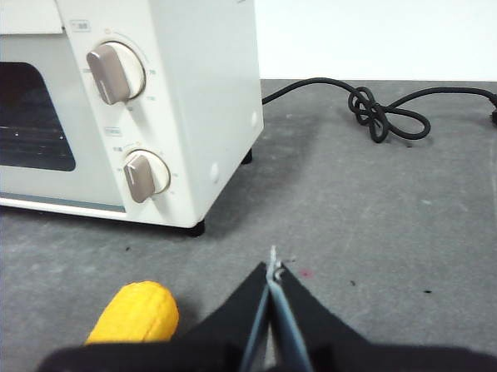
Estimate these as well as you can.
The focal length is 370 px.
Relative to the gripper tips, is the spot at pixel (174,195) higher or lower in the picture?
Higher.
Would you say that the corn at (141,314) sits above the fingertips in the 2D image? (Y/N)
N.
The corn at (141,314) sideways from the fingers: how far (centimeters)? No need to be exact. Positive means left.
8
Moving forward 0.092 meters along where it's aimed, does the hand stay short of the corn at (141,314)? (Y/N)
N.
